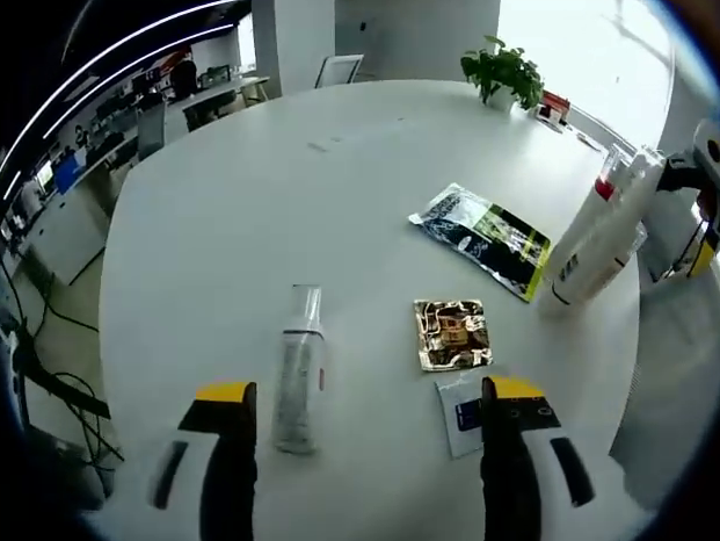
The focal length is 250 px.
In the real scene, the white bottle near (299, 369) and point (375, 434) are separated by 0.069 m, point to point.
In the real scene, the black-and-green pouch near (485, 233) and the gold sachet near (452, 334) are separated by 0.133 m, point to point.
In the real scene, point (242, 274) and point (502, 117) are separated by 0.921 m, point to point.
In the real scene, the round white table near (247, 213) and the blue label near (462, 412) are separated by 0.311 m, point to point.
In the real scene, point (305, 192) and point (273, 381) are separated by 0.234 m, point to point.
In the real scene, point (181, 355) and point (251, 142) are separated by 0.450 m, point to point.
